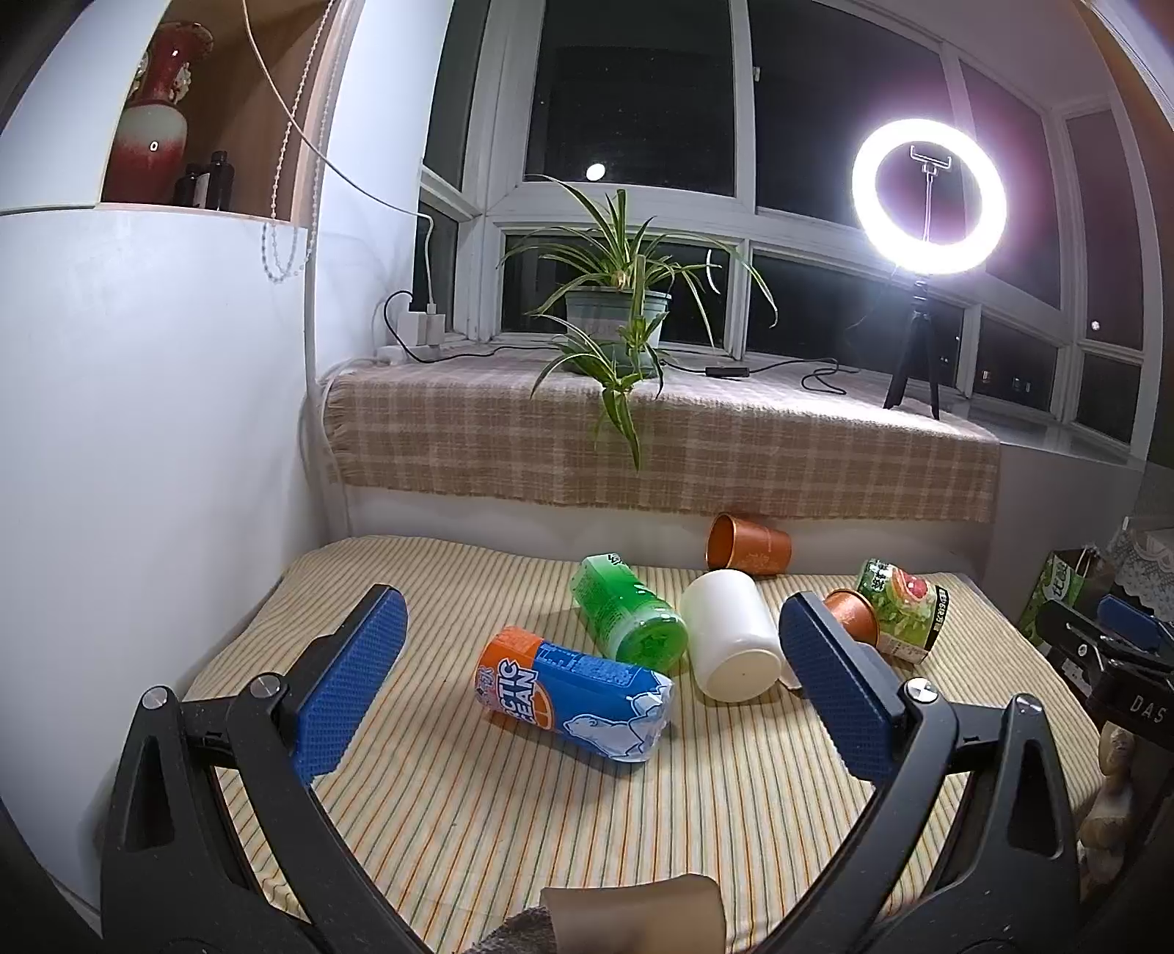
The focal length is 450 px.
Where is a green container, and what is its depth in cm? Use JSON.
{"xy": [633, 627], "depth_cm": 31.9}
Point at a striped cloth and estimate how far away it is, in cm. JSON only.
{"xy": [467, 809], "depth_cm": 21.0}
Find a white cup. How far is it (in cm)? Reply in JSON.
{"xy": [735, 654], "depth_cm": 28.9}
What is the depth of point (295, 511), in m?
0.486
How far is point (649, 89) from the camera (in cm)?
96.8
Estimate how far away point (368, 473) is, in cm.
52.1
